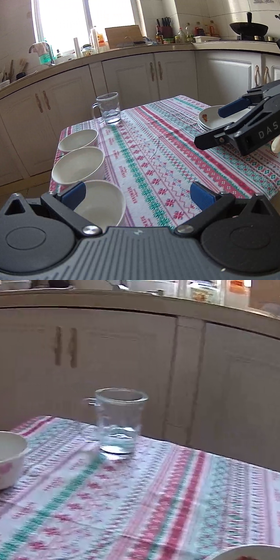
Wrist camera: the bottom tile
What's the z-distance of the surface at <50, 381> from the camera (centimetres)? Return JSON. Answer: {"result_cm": 120.6}
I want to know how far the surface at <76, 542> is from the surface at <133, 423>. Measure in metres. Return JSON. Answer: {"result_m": 0.237}
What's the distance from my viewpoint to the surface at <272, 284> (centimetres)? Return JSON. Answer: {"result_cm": 129.7}
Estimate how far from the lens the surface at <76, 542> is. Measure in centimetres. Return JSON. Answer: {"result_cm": 32.5}
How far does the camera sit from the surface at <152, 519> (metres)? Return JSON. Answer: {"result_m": 0.386}
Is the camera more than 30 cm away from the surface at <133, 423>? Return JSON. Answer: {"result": true}
